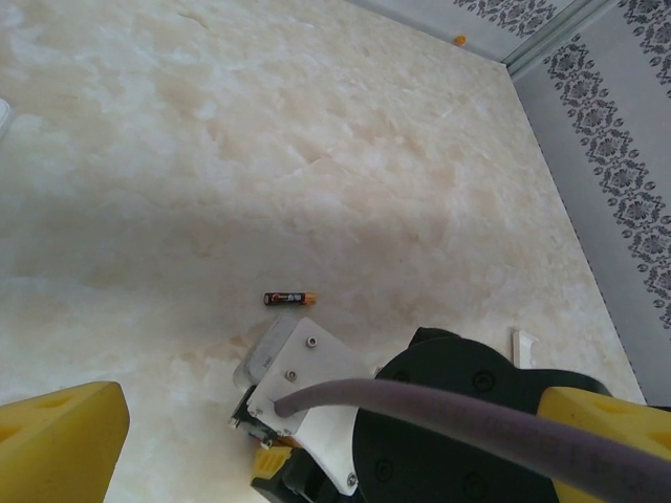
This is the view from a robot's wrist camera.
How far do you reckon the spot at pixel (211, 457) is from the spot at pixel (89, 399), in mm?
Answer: 213 mm.
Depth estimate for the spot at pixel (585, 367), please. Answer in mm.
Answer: 545 mm.
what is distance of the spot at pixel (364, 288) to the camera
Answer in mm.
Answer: 385 mm.
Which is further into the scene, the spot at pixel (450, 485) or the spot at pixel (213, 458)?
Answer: The spot at pixel (213, 458).
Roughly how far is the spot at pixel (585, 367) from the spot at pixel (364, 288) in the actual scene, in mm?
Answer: 368 mm.
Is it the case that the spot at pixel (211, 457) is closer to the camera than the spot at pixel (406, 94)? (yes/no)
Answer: Yes.
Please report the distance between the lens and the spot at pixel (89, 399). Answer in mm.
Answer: 81 mm.
